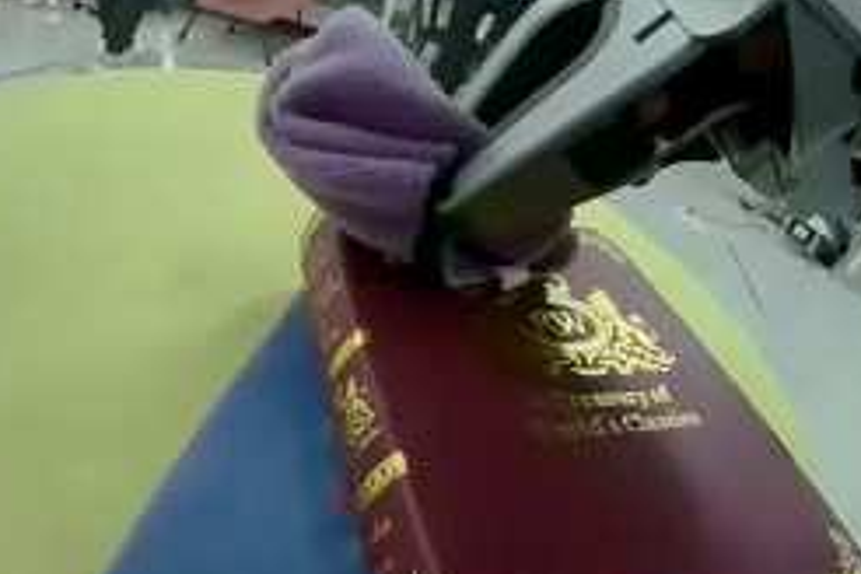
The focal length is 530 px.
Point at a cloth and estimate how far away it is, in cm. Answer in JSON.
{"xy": [365, 134], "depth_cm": 16.7}
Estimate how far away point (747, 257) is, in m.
3.174
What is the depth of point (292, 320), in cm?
20.2
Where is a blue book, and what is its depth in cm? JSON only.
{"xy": [232, 558], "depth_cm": 13.2}
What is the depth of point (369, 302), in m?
0.178
